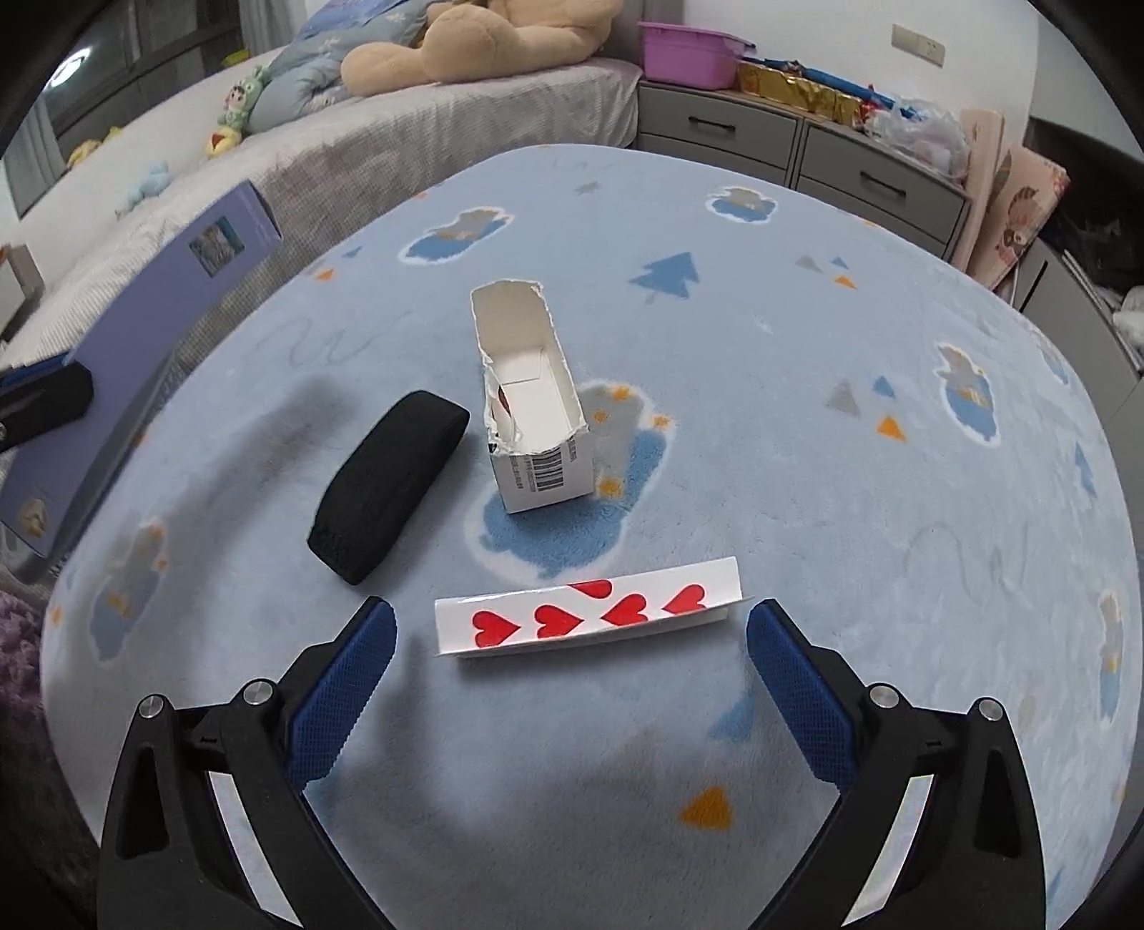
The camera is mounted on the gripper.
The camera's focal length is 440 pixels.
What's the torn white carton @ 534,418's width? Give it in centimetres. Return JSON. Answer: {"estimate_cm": 2.6}
